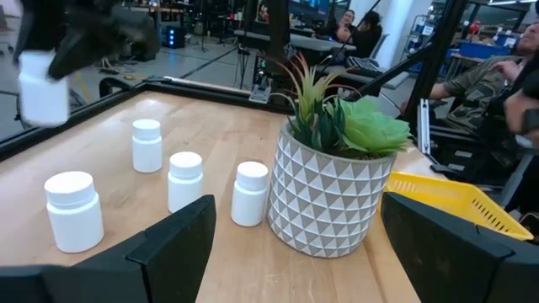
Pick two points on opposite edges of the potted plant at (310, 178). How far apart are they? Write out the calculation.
Actual span ≈ 16.9 cm
Edge pixels: (283, 240), (346, 101)
Apparent span = sqrt((346 - 283)^2 + (240 - 101)^2) = 153 px
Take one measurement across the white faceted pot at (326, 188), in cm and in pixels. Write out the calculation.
Actual span ≈ 11.7 cm
Edge pixels: (271, 180), (375, 211)
Apparent span = sqrt((375 - 271)^2 + (211 - 180)^2) = 109 px
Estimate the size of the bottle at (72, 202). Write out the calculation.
Actual span ≈ 7.8 cm
Edge pixels: (65, 173), (84, 250)
Apparent span = sqrt((84 - 65)^2 + (250 - 173)^2) = 79 px
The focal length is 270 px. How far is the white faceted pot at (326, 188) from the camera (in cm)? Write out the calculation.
Depth = focal length * actual span / apparent span = 270 * 11.7 / 109 = 29.0 cm
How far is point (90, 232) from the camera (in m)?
0.26
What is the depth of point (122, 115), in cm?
55.8
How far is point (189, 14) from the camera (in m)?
4.53
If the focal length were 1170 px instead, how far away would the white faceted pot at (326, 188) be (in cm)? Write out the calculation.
Depth = focal length * actual span / apparent span = 1170 * 11.7 / 109 = 125.6 cm
